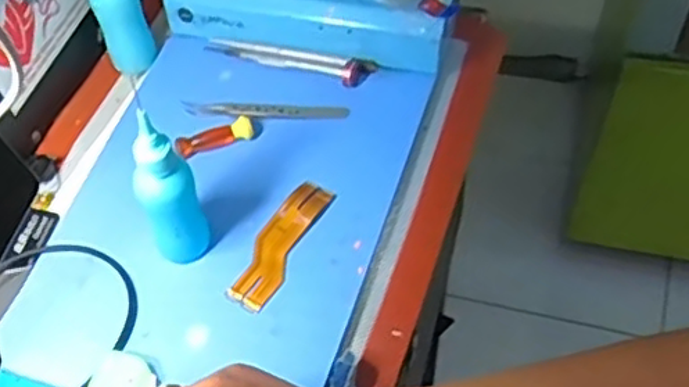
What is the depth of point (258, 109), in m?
0.55
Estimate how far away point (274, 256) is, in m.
0.49
